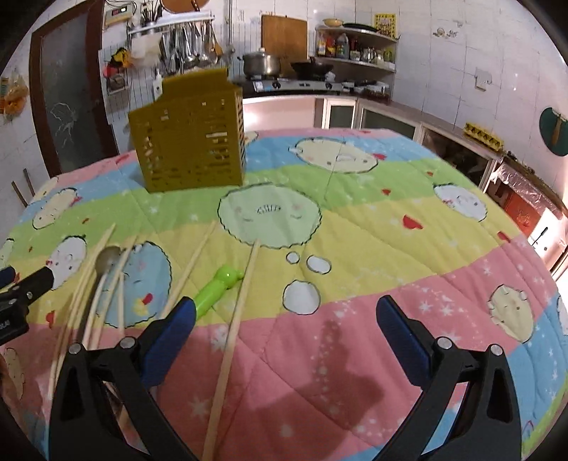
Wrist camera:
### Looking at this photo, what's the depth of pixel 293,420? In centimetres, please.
9.7

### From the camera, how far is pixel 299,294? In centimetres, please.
16.8

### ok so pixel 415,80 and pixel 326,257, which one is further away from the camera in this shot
pixel 415,80

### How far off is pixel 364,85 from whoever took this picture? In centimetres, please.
155.5

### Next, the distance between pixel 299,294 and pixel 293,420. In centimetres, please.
9.7

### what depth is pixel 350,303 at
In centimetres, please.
15.9

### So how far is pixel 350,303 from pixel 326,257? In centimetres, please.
5.1

